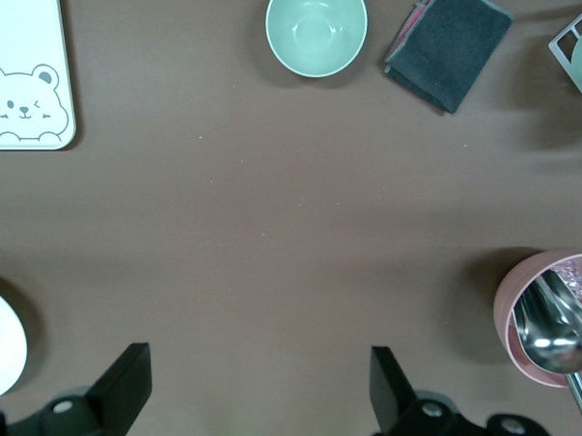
The estimated depth of the spot at 309,183 from the camera is 21.2 inches.
The estimated depth of the spot at 574,160 from the camera is 21.0 inches.
The estimated depth of the spot at 475,339 from the camera is 23.7 inches.
